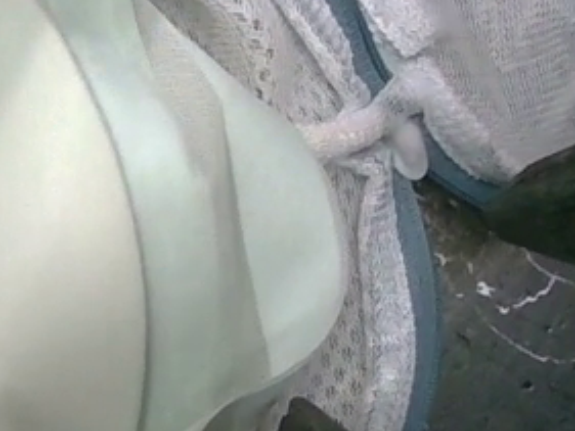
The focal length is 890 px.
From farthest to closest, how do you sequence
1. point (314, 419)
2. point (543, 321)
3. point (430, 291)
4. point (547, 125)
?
1. point (543, 321)
2. point (547, 125)
3. point (430, 291)
4. point (314, 419)

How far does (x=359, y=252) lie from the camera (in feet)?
0.544

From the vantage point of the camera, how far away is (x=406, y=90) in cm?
17.3

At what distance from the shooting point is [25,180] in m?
0.134

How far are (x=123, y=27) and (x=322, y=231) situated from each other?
45 millimetres

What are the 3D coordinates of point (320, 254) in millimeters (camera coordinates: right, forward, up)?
(5, 145, -6)

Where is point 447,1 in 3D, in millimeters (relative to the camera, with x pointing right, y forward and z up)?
(30, 183, 41)

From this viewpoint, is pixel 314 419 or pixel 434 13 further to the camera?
pixel 434 13

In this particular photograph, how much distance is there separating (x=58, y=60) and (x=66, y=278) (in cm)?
3.3

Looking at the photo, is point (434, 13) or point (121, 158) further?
point (434, 13)

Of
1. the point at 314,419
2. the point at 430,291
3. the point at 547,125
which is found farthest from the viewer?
the point at 547,125

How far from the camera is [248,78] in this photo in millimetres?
155

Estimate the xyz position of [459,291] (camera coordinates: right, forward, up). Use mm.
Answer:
(42, 230, -19)

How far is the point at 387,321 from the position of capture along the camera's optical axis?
16.4 cm

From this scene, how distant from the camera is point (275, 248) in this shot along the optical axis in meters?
0.144

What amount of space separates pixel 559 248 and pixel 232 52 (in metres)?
0.062

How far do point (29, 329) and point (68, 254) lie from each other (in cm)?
1.5

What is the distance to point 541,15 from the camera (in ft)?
0.625

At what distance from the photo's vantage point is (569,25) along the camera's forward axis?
0.630 ft

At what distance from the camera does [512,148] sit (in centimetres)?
18.4

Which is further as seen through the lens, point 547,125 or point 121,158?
point 547,125

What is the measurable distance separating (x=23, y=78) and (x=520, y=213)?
80 mm
